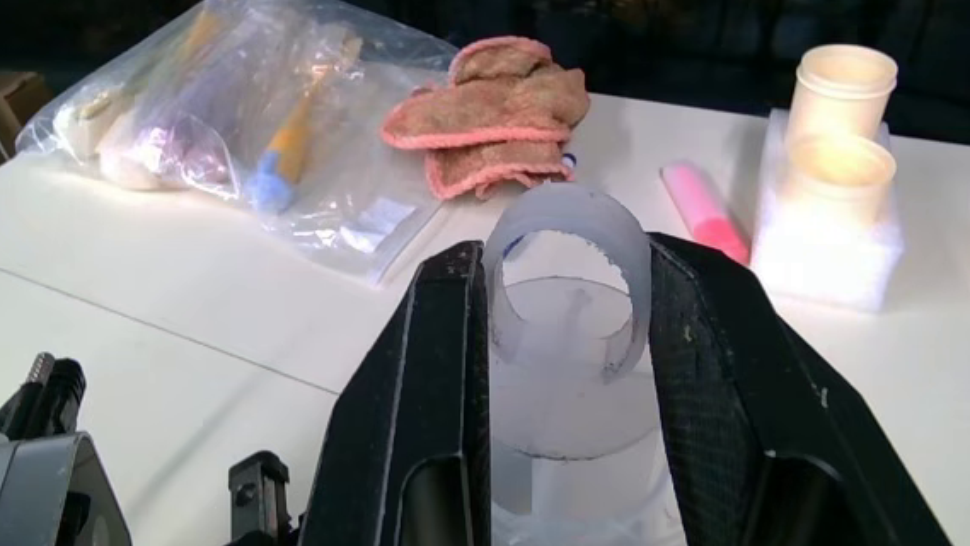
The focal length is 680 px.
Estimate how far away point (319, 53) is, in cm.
63.5
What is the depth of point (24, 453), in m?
0.101
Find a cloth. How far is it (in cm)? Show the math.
Position in the image: (493, 115)
Endpoints: (385, 140), (588, 96)
Span in pixels = sqrt((588 - 385)^2 + (140 - 96)^2) = 208 px
Real span: about 17.4 cm
Distance from the camera = focal length * real span / span in pixels = 680 * 17.4 / 208 = 56.9 cm
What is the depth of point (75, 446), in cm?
10.3
